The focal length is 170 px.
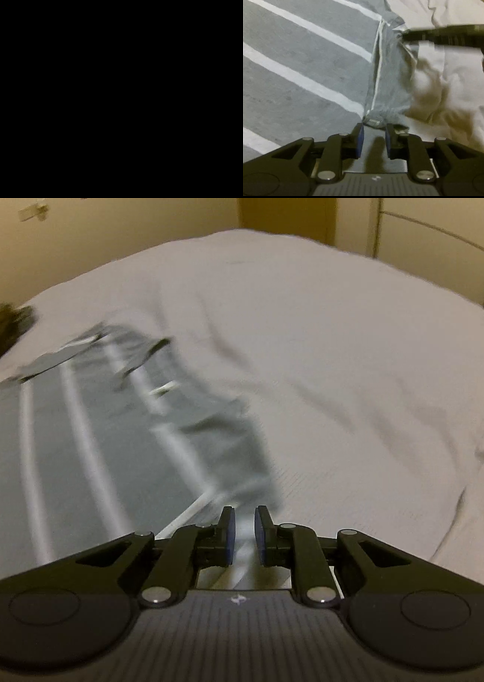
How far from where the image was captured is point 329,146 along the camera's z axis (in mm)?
87

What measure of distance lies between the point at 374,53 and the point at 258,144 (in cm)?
15.9

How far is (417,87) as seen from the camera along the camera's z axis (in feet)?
0.679

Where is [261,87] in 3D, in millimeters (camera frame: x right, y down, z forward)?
(-91, -8, 131)

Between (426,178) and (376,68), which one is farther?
(376,68)

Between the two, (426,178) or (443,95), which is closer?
(426,178)

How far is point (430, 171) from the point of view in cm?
6.0

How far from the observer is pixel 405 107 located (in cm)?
18.8

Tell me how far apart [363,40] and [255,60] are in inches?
5.01

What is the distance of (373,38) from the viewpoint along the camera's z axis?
0.209m

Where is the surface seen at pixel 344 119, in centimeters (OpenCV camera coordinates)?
(-1.8, 2.0, 15.4)

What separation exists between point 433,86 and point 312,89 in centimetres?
15.9

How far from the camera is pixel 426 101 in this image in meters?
0.206

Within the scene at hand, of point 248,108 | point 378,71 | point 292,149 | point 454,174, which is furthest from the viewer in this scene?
point 378,71

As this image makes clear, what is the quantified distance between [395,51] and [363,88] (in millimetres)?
75

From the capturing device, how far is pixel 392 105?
18.3 centimetres

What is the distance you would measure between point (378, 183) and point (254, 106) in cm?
12.1

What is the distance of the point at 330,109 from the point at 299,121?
3.1cm

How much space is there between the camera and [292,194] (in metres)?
0.048

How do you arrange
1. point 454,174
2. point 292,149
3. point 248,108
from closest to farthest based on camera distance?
1. point 454,174
2. point 292,149
3. point 248,108

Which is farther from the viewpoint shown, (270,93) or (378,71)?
(378,71)

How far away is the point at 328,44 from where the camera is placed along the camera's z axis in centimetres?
17.7

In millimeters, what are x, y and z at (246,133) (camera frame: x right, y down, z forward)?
(-96, 30, 111)
